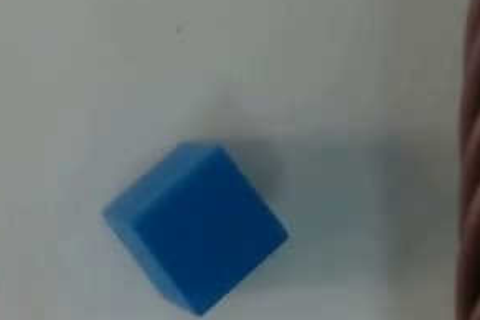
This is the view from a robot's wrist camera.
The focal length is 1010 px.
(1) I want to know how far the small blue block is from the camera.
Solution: Approximately 244 millimetres
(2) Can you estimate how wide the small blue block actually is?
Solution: Approximately 34 millimetres
